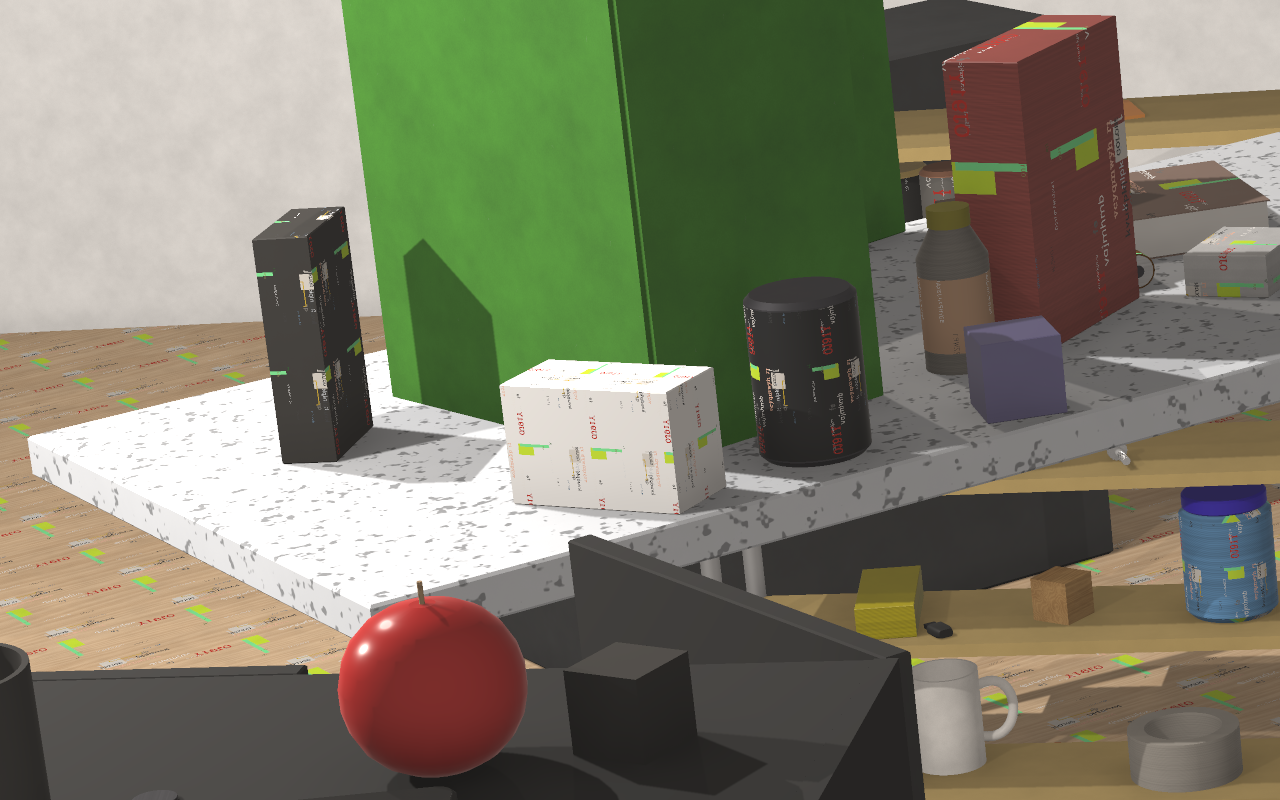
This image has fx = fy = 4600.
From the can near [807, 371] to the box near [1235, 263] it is 1.5 feet.
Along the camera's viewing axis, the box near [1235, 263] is 10.7 feet out.
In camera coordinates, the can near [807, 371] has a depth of 9.7 feet.
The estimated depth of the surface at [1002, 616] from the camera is 14.7 feet.
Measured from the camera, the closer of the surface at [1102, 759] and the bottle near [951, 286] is the bottle near [951, 286].
